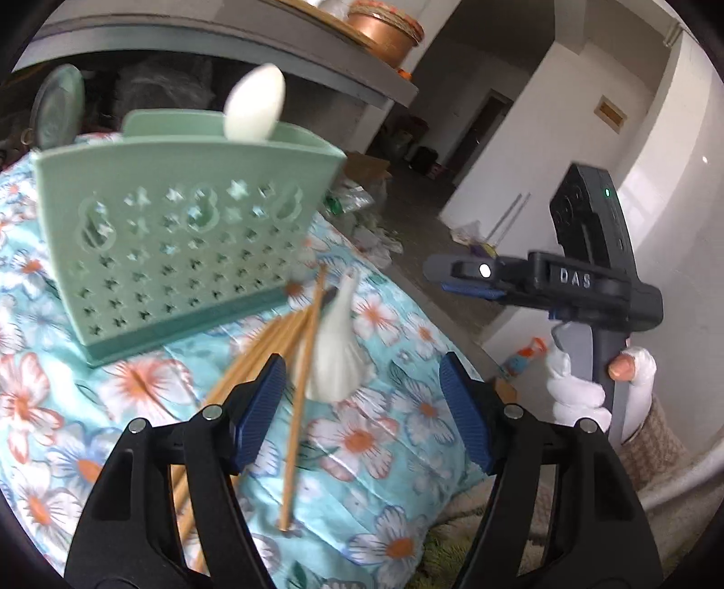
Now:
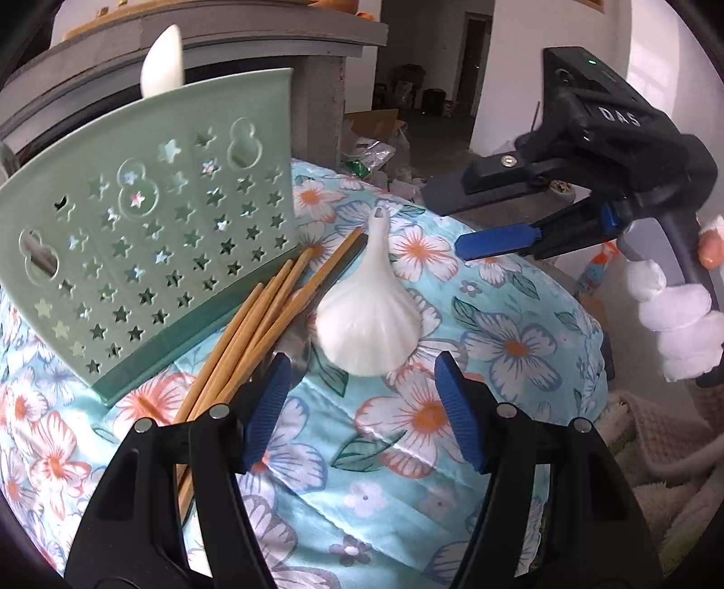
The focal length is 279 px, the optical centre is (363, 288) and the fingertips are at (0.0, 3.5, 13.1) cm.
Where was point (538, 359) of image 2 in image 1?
[442, 422]
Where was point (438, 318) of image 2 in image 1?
[375, 373]
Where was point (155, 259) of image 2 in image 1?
[187, 264]
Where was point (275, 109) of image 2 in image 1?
[321, 184]
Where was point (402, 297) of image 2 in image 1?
[354, 349]
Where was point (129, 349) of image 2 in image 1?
[133, 325]
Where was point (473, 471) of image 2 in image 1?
[382, 487]
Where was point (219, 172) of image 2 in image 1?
[263, 217]
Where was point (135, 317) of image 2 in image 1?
[151, 302]
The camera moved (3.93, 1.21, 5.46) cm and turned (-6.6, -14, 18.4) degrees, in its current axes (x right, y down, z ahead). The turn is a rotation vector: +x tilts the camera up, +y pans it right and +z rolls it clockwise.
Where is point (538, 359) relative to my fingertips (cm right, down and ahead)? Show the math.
Match in image 1: (442, 422)
Lens distortion: too large to triangulate
Estimated depth: about 16.9 cm
Right of the camera: about 12.8 cm
Down from the camera: about 5.1 cm
Offset = (right, down, depth) - fingertips = (12.8, 5.1, 16.9) - (0.0, 3.5, 13.1) = (12.8, 1.6, 3.8) cm
Between the fingers? no
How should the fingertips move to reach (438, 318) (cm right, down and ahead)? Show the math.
Match in image 1: (375, 373)
Lens distortion: small
Corrected for the turn = (375, 373) rotated by (6.6, 14, -18.4) degrees = (465, 323)
Shift in x = 465 - 438 = 27 px
Pixels from centre = 465 - 363 = 102 px
Depth = (focal length * move right - pixels from centre * move ahead) / shift = (279 * 3.93 - 102 * 5.46) / 27 = (1096.47 - 556.92) / 27 = 539.55 / 27 = 20.0 cm
Right of the camera = (x - centre x) * depth / focal length = (438 - 363) * 20.0 / 279 = 5.4 cm
Down from the camera = (y - centre y) * depth / focal length = (318 - 288) * 20.0 / 279 = 2.2 cm
Offset = (right, down, depth) - fingertips = (5.4, 2.2, 20.0) - (0.0, 3.5, 13.1) = (5.4, -1.3, 6.9) cm
Between the fingers? no
